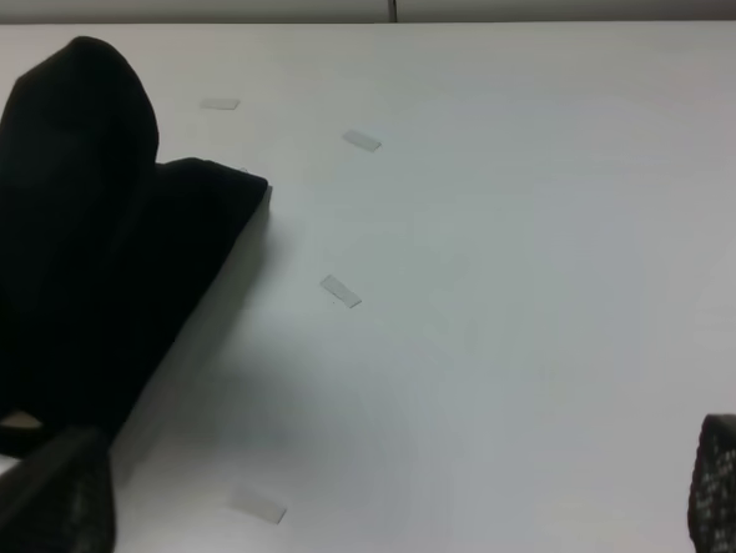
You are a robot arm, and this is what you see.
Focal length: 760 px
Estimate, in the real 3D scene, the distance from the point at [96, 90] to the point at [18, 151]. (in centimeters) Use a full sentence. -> The point at [96, 90] and the point at [18, 151] sit about 4.4 cm from each other.
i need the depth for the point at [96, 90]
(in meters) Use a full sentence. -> The z-distance from the camera to the point at [96, 90] is 0.350 m.
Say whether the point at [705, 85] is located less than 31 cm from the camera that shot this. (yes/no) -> no
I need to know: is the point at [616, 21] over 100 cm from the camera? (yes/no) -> no
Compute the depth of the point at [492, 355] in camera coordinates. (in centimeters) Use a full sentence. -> The point at [492, 355] has a depth from the camera of 44.7 cm.
